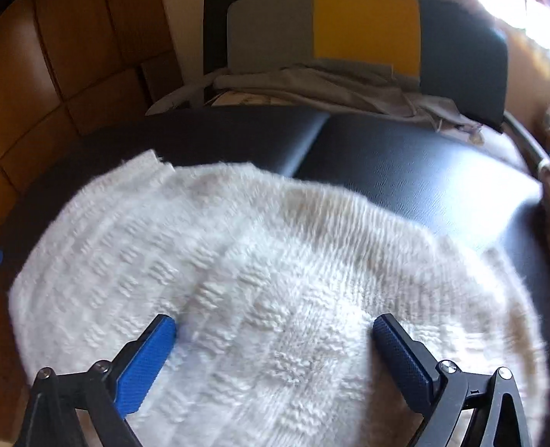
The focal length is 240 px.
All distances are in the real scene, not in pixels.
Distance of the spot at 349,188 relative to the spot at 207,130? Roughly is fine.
Looks like 30 cm.
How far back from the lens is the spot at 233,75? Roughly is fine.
Looks like 87 cm.
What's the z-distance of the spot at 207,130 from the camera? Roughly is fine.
Roughly 41 cm.
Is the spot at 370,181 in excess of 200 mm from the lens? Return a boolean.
True
